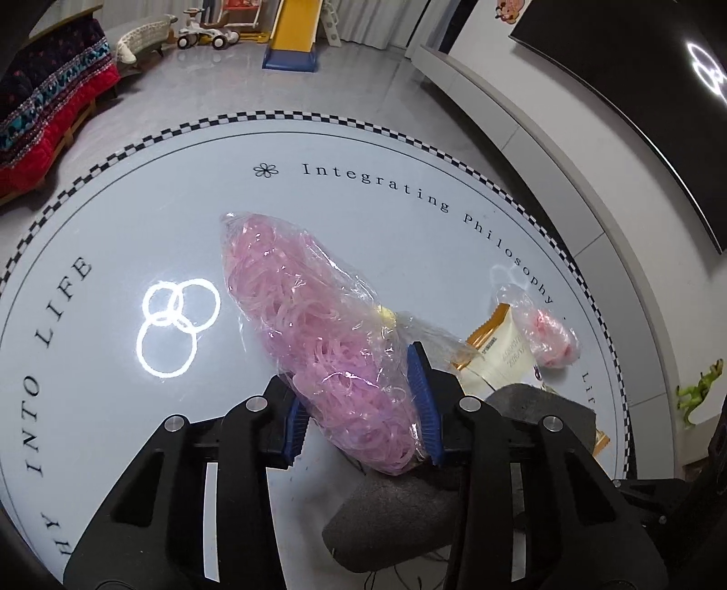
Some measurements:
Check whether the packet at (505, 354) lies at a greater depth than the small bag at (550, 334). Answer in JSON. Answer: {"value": false}
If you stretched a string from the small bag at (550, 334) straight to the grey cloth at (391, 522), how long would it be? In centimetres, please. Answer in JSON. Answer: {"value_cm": 20.0}
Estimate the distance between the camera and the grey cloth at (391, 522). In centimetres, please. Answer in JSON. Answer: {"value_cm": 8.9}
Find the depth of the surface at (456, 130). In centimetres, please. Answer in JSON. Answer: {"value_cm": 157.8}
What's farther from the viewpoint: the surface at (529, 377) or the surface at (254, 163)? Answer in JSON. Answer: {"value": "surface at (254, 163)"}
